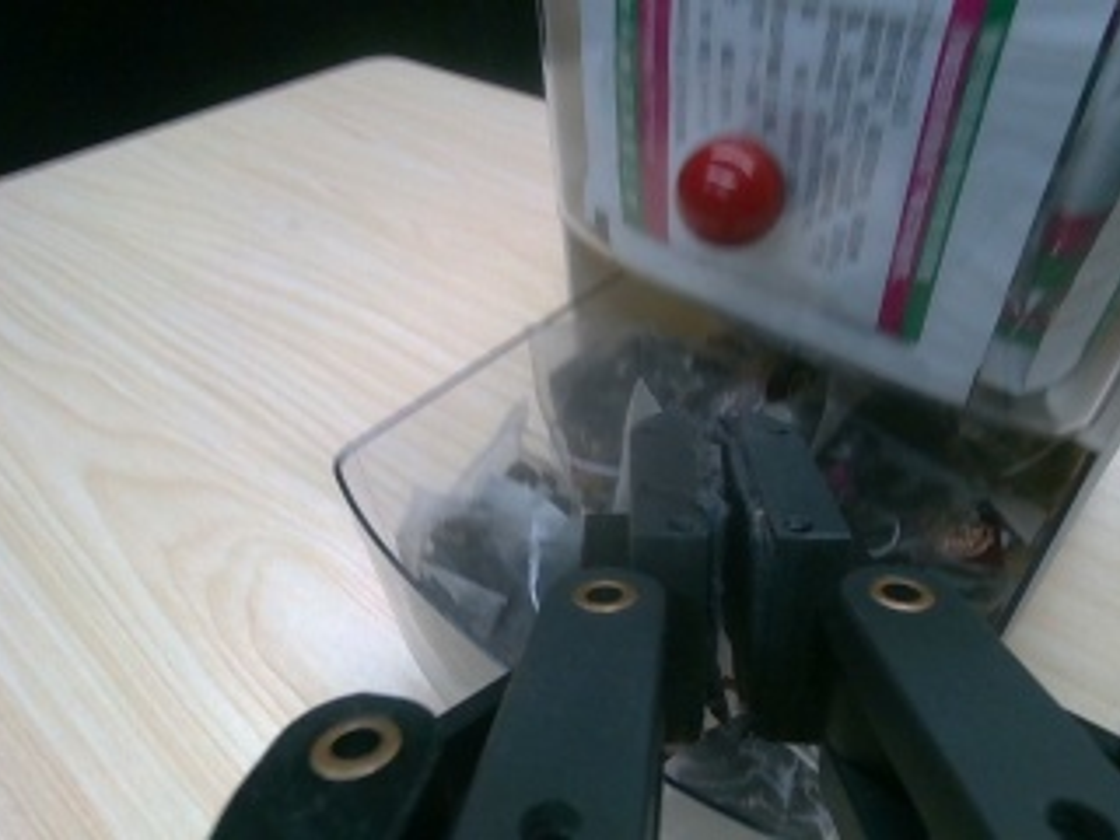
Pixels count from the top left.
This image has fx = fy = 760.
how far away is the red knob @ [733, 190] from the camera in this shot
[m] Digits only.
0.11
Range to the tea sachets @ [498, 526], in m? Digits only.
0.15
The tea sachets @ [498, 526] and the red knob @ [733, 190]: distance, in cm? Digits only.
8
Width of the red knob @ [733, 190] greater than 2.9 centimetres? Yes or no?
no
